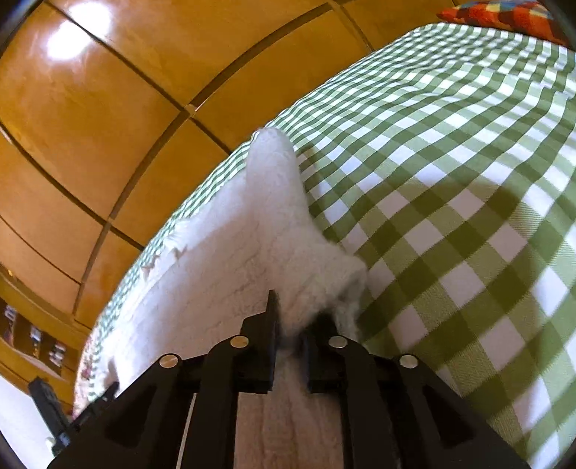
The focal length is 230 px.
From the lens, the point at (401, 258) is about 97 mm away.
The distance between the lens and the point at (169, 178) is 481 mm.
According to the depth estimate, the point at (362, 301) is 100 mm from the camera.
